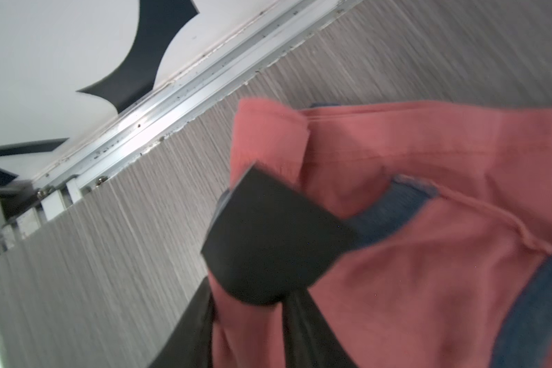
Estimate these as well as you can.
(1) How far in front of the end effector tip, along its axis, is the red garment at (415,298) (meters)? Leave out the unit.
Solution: 0.018
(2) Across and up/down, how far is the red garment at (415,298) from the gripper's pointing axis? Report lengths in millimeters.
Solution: right by 92, down by 30
